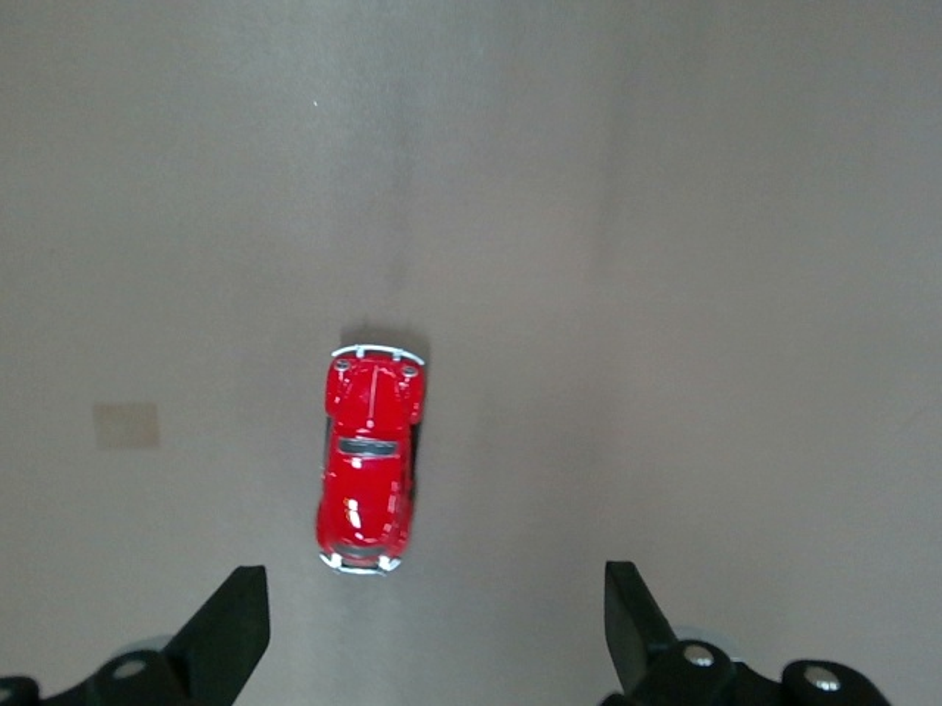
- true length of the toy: 11 centimetres
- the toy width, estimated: 4 centimetres
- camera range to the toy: 25 centimetres
